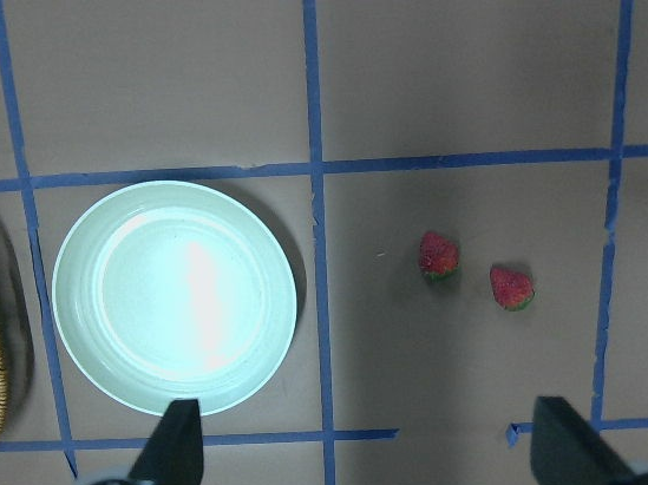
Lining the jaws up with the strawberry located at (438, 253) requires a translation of 70 mm to the right and 3 mm up.
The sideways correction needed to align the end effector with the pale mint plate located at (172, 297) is 146 mm to the left.
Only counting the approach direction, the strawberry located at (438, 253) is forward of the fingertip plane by 280 mm.
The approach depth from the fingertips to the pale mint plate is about 298 mm.
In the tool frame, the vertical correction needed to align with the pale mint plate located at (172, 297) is 38 mm down.
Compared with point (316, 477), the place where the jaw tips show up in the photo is higher.
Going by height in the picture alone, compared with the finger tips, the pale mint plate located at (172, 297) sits higher.
